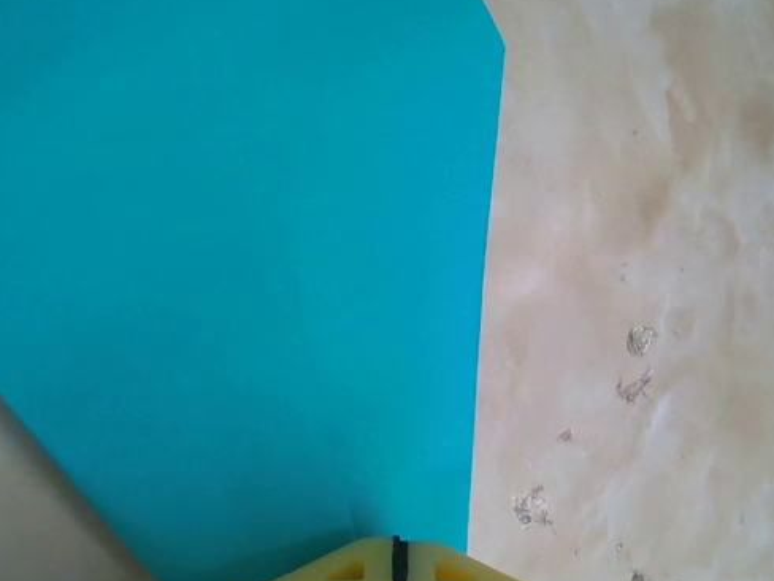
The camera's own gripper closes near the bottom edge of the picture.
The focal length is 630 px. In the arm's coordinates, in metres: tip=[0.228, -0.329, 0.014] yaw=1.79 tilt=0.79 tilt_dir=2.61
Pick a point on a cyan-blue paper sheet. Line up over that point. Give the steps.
Cyan-blue paper sheet: pixel (194, 186)
Where the gripper would land: (391, 574)
Gap right in the image ≈ -0.033 m
Gap up in the image ≈ 0.053 m
Image right, in the arm's axes = (cos(yaw), sin(yaw)) = (cos(1.79), sin(1.79)) = (-0.217, 0.976)
Image up, in the arm's axes = (-sin(yaw), cos(yaw)) = (-0.976, -0.217)
Move = gap right × image right + gap up × image up = -0.033 × (-0.217, 0.976) + 0.053 × (-0.976, -0.217) = (-0.045, -0.044) m
New position = tip + move = (0.228, -0.329) + (-0.045, -0.044) = (0.183, -0.373) m
Length of the move = √((-0.045)² + (-0.044)²) = 0.063 m
Lined up to begin with (within 0.02 m)? 0.063 ≥ 0.02, so no
